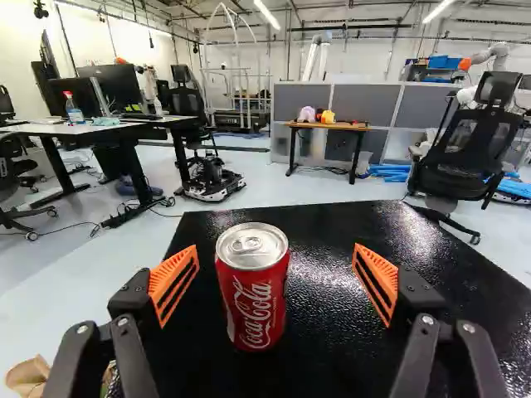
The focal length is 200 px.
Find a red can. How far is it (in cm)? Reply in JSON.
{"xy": [251, 249], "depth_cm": 15.7}
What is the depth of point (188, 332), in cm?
19.3
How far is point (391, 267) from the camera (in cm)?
14.3
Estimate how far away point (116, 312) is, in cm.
10.4
